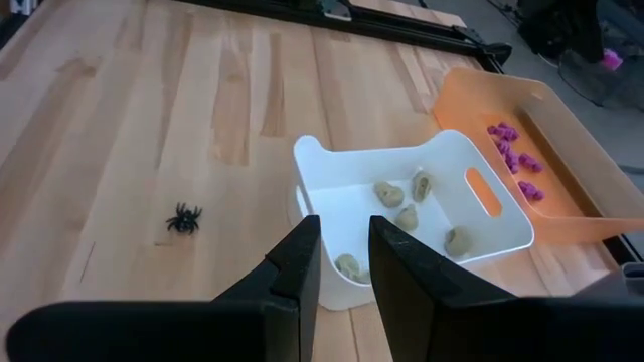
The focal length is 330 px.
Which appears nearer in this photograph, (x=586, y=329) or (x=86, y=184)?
(x=586, y=329)

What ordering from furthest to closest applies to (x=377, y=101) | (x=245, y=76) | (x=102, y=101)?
1. (x=377, y=101)
2. (x=245, y=76)
3. (x=102, y=101)

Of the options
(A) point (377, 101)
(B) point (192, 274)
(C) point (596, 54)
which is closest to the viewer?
(B) point (192, 274)

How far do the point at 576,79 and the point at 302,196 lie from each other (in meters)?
3.587

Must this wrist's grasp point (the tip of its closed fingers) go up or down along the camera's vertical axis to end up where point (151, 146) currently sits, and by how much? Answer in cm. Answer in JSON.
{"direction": "up", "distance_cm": 5.3}

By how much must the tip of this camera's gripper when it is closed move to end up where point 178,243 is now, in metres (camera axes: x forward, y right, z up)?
(0.171, -0.132, -0.036)

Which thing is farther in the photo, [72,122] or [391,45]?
[391,45]

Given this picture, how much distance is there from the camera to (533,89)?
0.517 metres

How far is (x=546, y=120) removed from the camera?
20.06 inches

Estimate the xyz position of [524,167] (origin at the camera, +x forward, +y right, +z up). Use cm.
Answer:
(47.0, 29.5, 1.8)

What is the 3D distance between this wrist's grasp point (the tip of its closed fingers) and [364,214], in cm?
23.7

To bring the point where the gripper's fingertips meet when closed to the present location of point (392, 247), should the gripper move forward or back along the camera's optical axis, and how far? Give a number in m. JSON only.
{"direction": "back", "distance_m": 0.027}

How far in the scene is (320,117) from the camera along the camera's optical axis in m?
0.428

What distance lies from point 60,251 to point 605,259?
1.871 feet

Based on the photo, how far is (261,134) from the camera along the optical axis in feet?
1.253

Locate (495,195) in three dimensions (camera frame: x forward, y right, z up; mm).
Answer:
(318, 171, -15)

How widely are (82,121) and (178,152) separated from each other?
0.333ft

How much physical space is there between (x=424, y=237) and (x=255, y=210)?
0.176 meters

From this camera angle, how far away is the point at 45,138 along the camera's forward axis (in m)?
0.308

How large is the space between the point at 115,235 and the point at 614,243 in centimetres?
55.4

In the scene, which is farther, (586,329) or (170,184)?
(170,184)

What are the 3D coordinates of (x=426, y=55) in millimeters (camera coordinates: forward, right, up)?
(612, 198, 232)

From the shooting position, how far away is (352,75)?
506 mm

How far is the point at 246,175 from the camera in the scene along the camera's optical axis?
1.119 ft

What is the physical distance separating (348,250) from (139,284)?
0.584 feet

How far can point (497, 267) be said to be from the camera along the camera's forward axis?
0.350 metres

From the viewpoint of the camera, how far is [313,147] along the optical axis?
0.958 feet
